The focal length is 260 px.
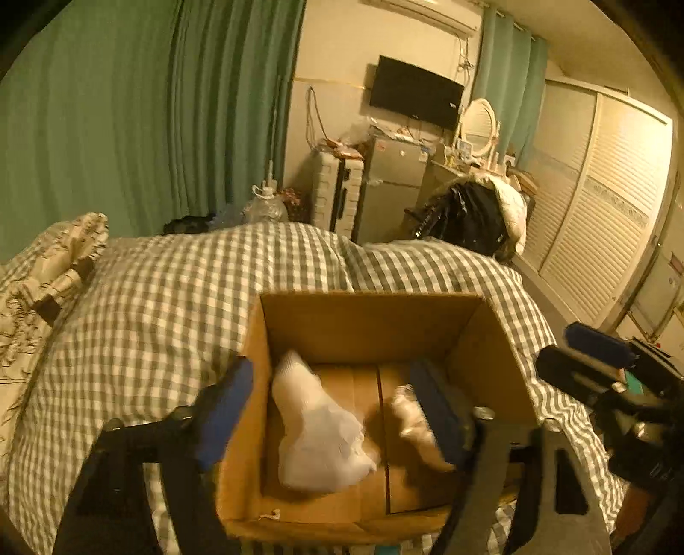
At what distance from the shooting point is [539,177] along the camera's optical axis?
173.0cm

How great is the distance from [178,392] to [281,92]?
2.021 m

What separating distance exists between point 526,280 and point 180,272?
8.654 ft

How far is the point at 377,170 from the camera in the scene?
1559mm

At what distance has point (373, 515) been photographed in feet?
0.568

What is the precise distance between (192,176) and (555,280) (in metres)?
3.211

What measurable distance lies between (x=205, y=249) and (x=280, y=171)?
70.43 inches

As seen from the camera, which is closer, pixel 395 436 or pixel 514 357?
pixel 514 357

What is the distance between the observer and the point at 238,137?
5.341 ft

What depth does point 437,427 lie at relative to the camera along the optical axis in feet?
0.279

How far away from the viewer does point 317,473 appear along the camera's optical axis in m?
0.168

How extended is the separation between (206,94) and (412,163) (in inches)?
62.65

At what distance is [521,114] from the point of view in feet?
5.016

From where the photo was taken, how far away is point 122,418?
176mm

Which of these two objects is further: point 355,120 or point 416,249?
point 355,120

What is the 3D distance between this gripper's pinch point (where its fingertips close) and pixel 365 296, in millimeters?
100

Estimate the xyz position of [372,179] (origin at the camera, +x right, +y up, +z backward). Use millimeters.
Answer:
(264, 740, -1591)

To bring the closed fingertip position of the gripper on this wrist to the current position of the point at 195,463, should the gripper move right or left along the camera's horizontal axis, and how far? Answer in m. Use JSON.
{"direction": "left", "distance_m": 0.038}

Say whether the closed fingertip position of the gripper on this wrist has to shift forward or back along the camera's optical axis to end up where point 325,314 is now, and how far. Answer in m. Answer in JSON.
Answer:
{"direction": "forward", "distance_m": 0.102}

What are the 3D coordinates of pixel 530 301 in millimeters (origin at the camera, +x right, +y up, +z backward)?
(287, -12, -301)

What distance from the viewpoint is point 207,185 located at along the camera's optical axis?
1.820m

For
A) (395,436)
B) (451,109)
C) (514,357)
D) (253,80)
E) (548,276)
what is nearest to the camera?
(514,357)

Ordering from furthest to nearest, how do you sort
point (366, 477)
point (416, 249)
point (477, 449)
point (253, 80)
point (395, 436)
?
point (253, 80) > point (416, 249) > point (395, 436) > point (366, 477) > point (477, 449)

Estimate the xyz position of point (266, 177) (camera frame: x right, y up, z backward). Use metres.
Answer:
(-0.514, 0.908, -1.889)

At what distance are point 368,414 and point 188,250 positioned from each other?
29.8 cm

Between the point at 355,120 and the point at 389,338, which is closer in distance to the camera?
the point at 389,338

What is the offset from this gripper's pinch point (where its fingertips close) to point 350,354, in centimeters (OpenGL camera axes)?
(2.0, -3.1, -14.5)
